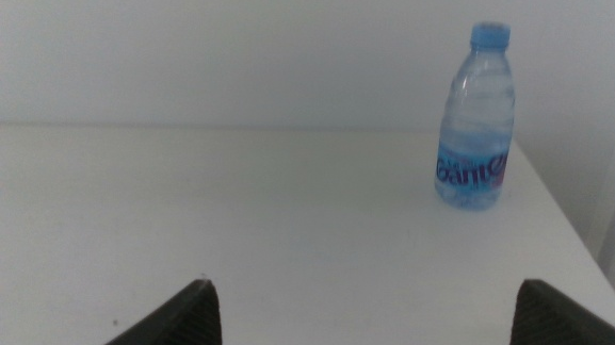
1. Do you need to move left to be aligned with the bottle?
no
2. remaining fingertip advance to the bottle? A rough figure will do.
Approximately 33 centimeters.
